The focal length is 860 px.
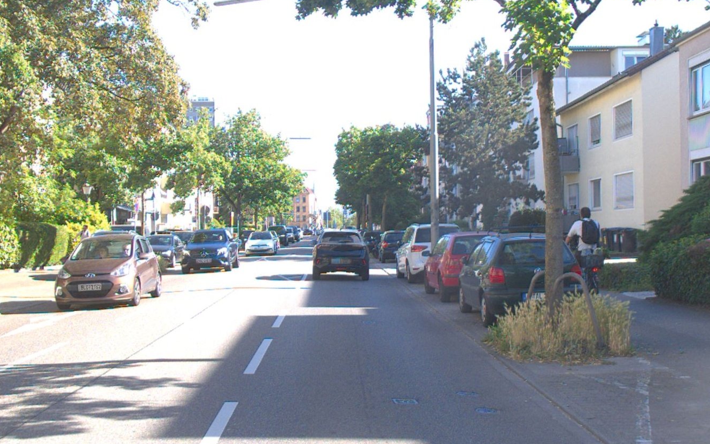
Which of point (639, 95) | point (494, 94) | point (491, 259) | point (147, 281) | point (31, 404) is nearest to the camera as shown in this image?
point (31, 404)

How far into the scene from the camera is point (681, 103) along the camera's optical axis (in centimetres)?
3130

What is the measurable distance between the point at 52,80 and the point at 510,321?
16523 millimetres

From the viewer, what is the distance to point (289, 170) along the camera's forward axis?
7368 cm

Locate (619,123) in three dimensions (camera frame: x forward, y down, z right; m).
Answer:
(41.33, -4.52, 12.69)

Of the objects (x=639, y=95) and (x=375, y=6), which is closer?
(x=375, y=6)

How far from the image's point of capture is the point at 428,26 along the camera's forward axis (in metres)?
14.0

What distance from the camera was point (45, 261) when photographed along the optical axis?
34.9 metres

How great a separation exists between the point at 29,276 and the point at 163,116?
23.7ft

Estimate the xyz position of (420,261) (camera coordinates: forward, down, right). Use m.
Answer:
(24.46, 1.06, 1.86)

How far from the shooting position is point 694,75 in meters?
30.6

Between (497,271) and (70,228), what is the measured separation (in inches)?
1298

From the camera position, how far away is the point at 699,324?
42.8 feet

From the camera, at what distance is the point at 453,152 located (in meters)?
46.4

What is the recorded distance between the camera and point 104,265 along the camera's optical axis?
1815 cm

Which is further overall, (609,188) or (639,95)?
(609,188)

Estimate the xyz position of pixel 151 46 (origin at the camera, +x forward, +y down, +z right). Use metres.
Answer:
(27.25, -5.27, -6.43)

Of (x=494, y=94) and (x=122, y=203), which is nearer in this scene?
(x=494, y=94)

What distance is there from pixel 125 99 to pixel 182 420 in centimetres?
2404

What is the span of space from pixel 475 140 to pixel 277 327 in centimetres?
3204

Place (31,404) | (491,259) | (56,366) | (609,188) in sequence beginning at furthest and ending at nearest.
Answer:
(609,188) → (491,259) → (56,366) → (31,404)

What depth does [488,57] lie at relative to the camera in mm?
48436

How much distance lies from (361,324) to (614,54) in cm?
4685
